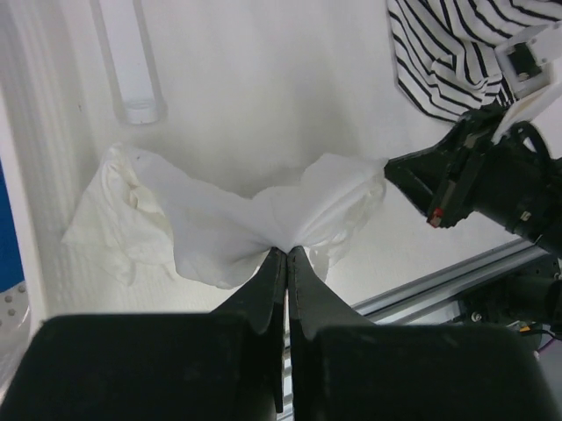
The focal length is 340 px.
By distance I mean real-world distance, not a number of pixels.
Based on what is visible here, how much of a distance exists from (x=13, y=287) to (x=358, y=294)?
347mm

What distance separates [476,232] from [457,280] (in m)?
0.07

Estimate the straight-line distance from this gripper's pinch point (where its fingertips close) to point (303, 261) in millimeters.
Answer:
28

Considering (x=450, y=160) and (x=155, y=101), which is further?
(x=155, y=101)

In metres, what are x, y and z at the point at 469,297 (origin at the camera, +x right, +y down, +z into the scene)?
(0.252, 0.119, 0.466)

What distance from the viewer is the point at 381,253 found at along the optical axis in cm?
42.7

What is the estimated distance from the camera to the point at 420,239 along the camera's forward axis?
1.471 feet

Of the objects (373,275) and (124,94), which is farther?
(373,275)

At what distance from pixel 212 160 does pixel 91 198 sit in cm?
11.9

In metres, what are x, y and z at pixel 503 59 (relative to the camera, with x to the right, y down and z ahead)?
(0.148, -0.103, 0.230)

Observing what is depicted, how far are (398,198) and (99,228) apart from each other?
0.34 meters

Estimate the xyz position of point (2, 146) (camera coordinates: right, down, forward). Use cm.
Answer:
(-18.7, -4.3, 22.4)

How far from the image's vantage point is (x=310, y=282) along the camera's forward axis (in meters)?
0.10

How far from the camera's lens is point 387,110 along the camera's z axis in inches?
17.12

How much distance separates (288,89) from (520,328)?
470 mm

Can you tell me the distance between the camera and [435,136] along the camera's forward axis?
0.46 metres

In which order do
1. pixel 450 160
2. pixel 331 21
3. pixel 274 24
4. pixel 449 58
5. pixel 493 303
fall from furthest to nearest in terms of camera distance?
pixel 493 303 → pixel 449 58 → pixel 331 21 → pixel 274 24 → pixel 450 160

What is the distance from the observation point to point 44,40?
1.015ft

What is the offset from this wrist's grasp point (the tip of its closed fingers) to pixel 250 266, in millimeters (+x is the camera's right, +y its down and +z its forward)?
(-19, 9, 27)

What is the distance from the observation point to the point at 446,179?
0.924 ft

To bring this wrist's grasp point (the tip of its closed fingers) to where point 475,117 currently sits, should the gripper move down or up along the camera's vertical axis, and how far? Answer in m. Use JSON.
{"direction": "up", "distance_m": 0.090}

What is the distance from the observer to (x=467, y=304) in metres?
0.46

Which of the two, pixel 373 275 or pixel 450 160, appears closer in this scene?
pixel 450 160

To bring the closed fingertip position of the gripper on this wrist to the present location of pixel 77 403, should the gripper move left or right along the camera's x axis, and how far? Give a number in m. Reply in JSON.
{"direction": "left", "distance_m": 0.019}

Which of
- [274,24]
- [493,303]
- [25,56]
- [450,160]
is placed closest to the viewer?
[450,160]

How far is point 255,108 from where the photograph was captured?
376mm

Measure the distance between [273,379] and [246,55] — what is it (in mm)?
374
